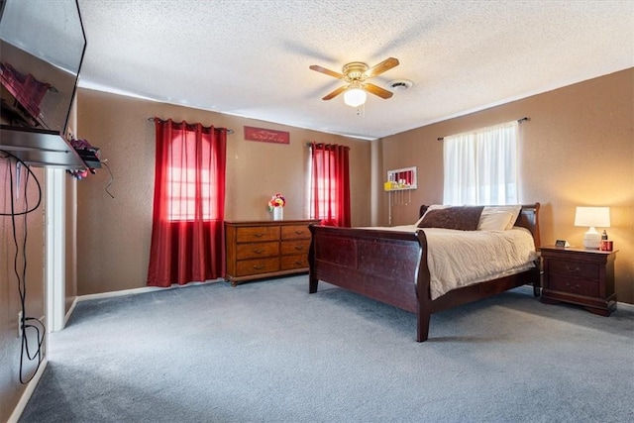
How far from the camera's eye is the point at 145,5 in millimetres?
2115

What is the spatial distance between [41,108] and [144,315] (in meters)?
2.25

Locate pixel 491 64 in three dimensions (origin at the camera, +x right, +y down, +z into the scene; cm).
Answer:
(175, -146, 299)

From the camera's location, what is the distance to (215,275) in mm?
4234

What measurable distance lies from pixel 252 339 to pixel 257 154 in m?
3.12

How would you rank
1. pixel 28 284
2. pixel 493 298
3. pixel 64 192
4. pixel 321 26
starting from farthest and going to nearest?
pixel 493 298 > pixel 64 192 > pixel 321 26 > pixel 28 284

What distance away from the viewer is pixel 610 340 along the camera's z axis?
2.34m

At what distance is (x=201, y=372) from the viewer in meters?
1.89

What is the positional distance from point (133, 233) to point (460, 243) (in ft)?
12.5

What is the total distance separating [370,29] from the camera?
238 cm

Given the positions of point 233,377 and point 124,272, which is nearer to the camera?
point 233,377

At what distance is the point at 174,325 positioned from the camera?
106 inches

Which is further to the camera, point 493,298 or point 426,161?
point 426,161

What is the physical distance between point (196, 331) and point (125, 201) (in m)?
2.16

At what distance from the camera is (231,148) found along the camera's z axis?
14.9 ft

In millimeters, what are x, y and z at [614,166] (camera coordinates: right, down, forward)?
(3123, -468, 3145)

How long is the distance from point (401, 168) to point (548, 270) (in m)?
2.86

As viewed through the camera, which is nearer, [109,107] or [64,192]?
[64,192]

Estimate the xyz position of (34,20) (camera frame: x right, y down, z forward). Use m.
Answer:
(-1.13, -0.76, 1.19)

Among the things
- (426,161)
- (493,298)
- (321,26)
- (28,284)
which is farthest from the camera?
(426,161)

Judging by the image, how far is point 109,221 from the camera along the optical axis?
3.67 metres

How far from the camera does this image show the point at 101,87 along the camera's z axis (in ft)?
11.6

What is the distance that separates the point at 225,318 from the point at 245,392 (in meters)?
1.26
